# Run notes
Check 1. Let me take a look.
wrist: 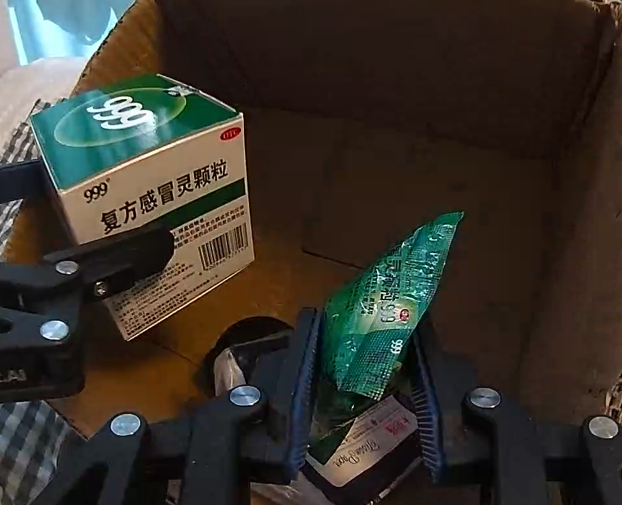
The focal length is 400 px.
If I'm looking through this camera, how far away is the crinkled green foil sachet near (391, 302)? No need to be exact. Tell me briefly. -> Looks like 11 centimeters.
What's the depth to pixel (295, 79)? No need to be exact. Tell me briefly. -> 25 centimeters from the camera.
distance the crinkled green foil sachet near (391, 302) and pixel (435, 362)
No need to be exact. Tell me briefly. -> Estimated: 2 centimeters.
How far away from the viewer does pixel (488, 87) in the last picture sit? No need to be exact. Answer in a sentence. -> Pixel (488, 87) in the last picture sits about 18 centimeters away.
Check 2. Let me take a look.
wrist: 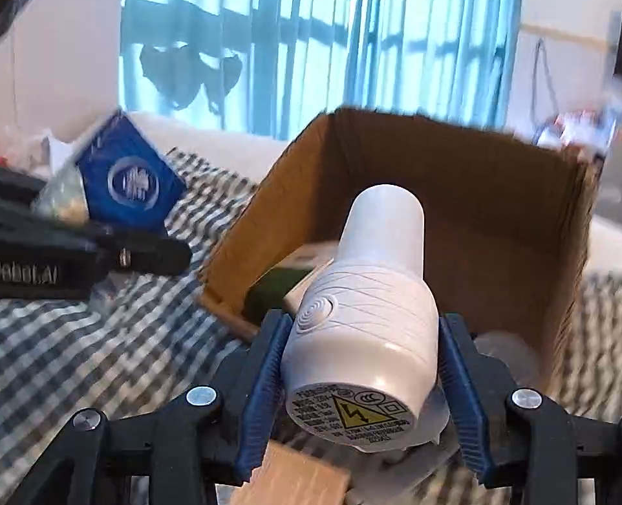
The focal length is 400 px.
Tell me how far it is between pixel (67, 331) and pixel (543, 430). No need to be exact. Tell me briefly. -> ~35 centimeters
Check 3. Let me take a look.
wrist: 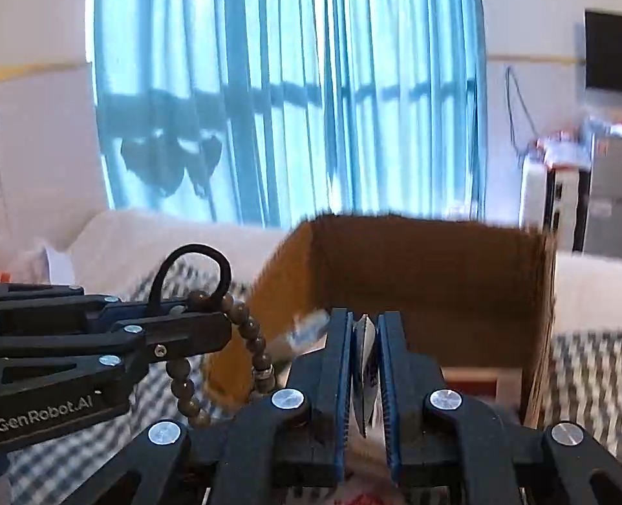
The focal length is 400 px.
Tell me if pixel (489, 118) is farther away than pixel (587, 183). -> yes
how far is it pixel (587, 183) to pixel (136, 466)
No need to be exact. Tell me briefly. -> Roughly 189 centimeters in a straight line.
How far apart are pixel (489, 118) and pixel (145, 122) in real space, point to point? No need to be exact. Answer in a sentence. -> That's roughly 169 centimeters.
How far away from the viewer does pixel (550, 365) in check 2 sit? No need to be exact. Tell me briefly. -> 21 centimeters, roughly.
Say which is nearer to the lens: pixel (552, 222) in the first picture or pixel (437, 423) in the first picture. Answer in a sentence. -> That's pixel (437, 423) in the first picture.
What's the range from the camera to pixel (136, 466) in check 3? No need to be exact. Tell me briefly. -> Somewhere near 6 centimeters.
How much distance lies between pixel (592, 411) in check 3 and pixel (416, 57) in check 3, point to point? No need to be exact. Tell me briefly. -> Roughly 216 centimeters in a straight line.
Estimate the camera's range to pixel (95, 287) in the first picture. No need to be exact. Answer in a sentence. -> Its depth is about 11 centimeters.
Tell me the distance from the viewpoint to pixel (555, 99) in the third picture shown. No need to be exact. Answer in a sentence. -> The camera is 167 centimeters from pixel (555, 99) in the third picture shown.
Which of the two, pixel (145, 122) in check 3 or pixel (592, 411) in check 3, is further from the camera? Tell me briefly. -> Probably pixel (145, 122) in check 3.
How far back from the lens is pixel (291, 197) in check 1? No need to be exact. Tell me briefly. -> 28 centimeters, roughly.
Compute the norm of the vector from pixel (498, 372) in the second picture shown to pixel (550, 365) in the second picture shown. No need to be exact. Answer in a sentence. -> They're about 17 centimeters apart.
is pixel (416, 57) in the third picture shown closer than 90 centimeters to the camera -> no
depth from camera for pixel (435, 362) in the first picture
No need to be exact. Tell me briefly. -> Approximately 9 centimeters.
